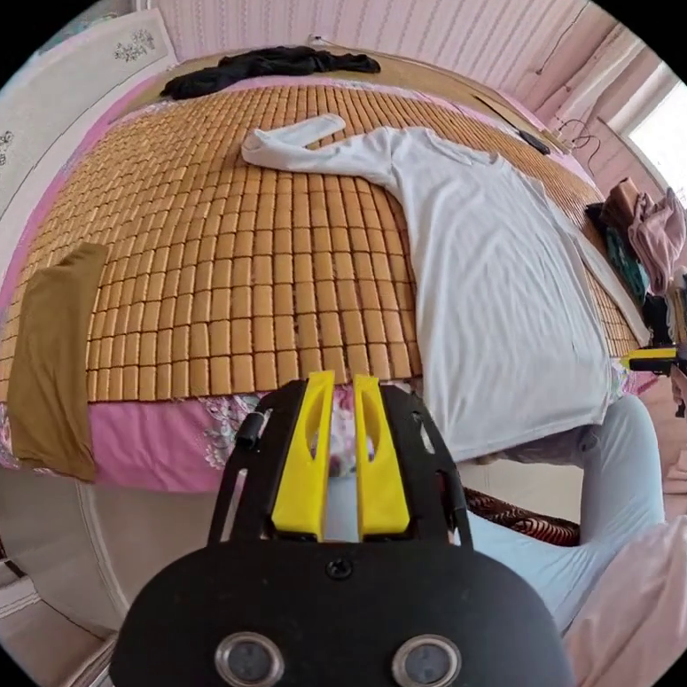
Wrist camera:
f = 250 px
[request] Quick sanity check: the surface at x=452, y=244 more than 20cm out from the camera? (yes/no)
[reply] Yes.
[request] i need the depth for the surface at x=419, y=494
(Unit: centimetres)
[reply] About 6.2cm.
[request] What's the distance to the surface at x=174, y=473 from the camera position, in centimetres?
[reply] About 21.4cm.
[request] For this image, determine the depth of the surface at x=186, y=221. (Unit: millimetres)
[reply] About 291mm.
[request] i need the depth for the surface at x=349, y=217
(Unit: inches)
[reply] About 12.2in.
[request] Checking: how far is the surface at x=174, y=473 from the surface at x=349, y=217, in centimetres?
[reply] About 37.6cm.
